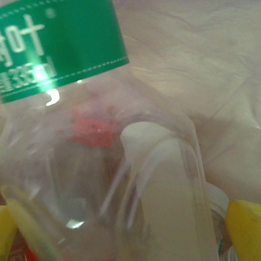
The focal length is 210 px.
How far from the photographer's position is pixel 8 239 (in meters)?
0.09

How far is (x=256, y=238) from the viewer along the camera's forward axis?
7.7 cm

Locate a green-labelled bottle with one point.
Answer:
[50,49]

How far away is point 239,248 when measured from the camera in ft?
0.29
